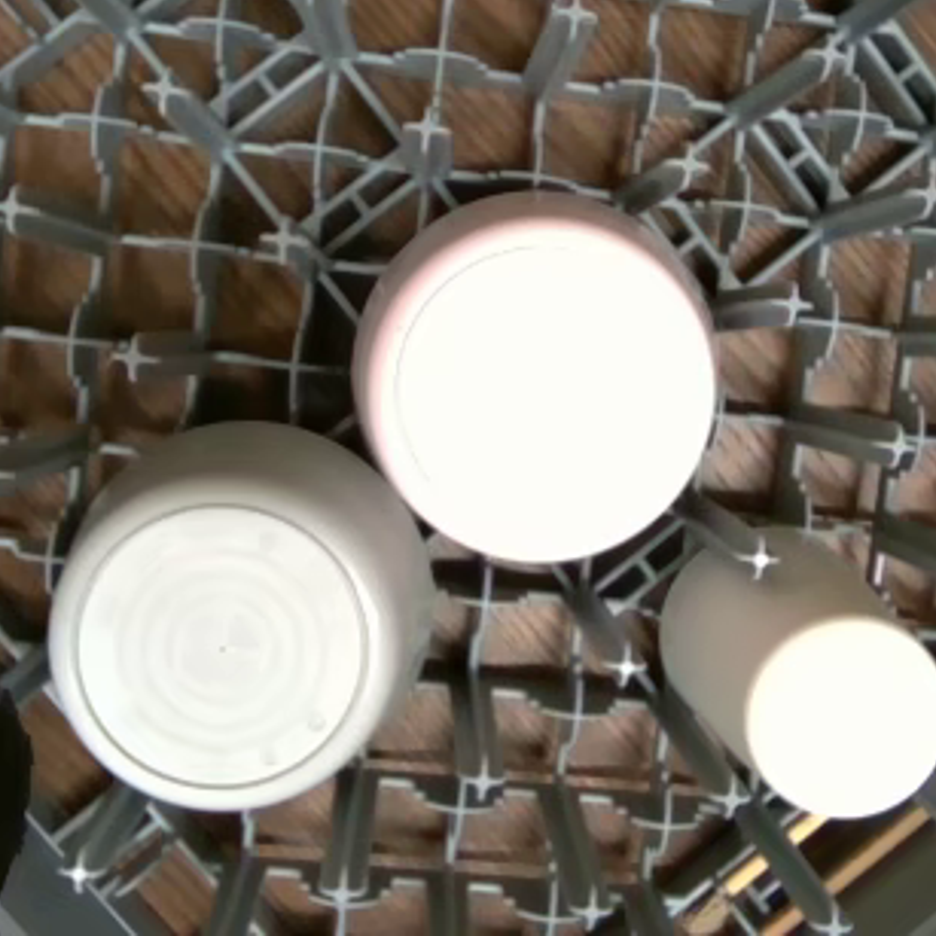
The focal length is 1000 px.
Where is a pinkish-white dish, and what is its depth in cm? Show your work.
Pixel: (535, 379)
Edge pixels: (535, 193), (535, 562)
Apparent size = 562 - 193 = 369 px
True size ≈ 10.6 cm
Distance = focal length * true size / apparent size = 1000 * 10.6 / 369 = 28.7 cm
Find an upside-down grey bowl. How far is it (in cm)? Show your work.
Pixel: (239, 614)
Edge pixels: (151, 797), (328, 443)
Apparent size = sqrt((328 - 151)^2 + (797 - 443)^2) = 396 px
True size ≈ 11.4 cm
Distance = focal length * true size / apparent size = 1000 * 11.4 / 396 = 28.8 cm
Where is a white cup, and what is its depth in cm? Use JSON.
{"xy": [809, 669], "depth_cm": 27.2}
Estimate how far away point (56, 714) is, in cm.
36.7
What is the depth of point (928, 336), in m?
0.367
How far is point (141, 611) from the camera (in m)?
0.277
